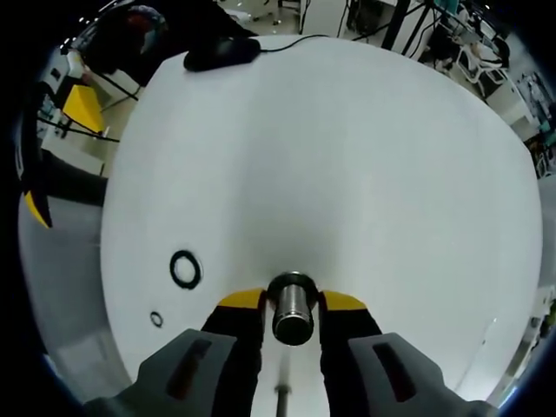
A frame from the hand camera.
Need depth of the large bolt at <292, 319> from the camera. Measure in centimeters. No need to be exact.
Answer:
7cm
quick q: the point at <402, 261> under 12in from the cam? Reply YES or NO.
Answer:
YES
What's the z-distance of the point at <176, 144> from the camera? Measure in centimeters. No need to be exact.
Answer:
16cm
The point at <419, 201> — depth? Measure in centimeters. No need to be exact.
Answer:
14cm
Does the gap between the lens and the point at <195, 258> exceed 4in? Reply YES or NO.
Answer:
YES
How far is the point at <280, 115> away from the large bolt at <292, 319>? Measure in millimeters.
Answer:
164mm
